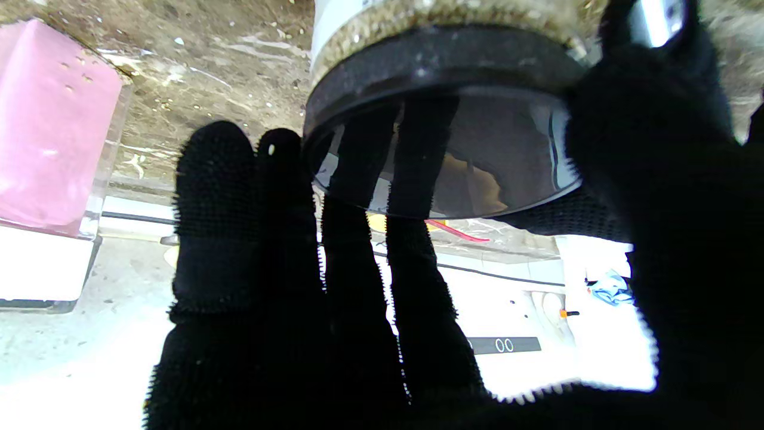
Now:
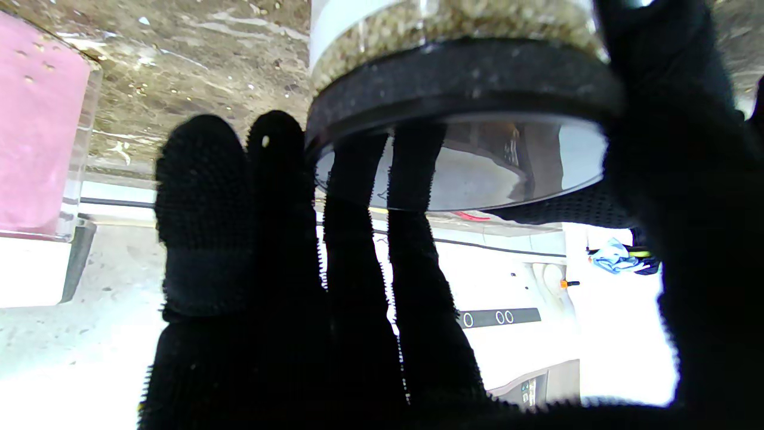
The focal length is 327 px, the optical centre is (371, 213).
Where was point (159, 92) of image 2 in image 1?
[182, 108]
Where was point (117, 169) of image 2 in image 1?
[128, 183]
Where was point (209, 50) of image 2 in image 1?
[234, 69]
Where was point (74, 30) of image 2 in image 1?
[114, 47]
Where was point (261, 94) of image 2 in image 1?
[277, 111]
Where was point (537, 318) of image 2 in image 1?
[537, 347]
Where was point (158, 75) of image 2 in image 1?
[184, 91]
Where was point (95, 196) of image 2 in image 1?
[104, 209]
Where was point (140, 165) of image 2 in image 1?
[152, 179]
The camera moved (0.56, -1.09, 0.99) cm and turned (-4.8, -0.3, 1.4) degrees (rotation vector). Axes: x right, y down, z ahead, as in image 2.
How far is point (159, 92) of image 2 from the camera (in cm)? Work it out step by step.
In image 1: (182, 108)
Lens distortion: small
Without the rotation = (182, 108) rotated by (4.8, 0.3, -1.4) degrees = (176, 82)
Shift in x = 176 - 159 = 17 px
Pixels from centre = 176 - 371 = -195 px
Depth = (focal length * move right - pixels from centre * move ahead) / shift = (327 * 0.56 - (-195) * 0.99) / 17 = (183.12 - (-193.05)) / 17 = 376.17 / 17 = 22.1 cm
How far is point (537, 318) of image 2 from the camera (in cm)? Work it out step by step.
In image 1: (537, 347)
Lens distortion: small
Without the rotation = (537, 347) rotated by (4.8, 0.3, -1.4) degrees = (537, 312)
Shift in y = 312 - 318 = -6 px, too small to triangulate
Depth by eye ~ 84.1 cm
